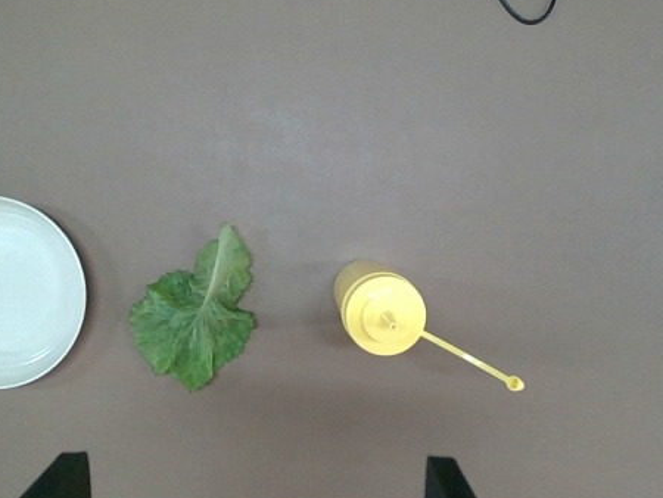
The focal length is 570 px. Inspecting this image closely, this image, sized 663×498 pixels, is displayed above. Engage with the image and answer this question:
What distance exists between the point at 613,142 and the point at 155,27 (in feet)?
1.596

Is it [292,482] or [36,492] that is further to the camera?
[292,482]

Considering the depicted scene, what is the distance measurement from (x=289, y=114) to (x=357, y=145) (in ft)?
0.251

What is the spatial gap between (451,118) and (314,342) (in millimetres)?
272

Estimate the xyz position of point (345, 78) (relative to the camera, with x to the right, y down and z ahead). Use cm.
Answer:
(1.4, -17.4, 58.9)

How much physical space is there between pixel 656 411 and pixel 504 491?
0.182 metres

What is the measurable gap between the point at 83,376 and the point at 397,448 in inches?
13.54

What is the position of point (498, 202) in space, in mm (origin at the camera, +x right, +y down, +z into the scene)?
(173, -48, 601)

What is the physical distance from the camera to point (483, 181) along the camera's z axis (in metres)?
0.600

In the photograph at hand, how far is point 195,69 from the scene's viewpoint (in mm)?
582

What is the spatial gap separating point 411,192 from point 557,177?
152mm

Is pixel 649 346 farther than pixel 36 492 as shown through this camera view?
Yes

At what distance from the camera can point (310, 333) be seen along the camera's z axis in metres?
0.599

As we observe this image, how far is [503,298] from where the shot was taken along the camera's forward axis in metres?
0.606

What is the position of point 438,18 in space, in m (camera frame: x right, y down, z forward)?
(0.108, -0.235, 0.591)

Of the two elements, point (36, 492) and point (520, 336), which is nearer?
point (36, 492)

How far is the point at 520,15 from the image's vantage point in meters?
0.595

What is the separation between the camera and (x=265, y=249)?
23.36 inches

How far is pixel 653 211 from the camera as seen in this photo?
60.9 cm

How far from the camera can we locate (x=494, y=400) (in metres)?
0.610

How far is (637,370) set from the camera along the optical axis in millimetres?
615
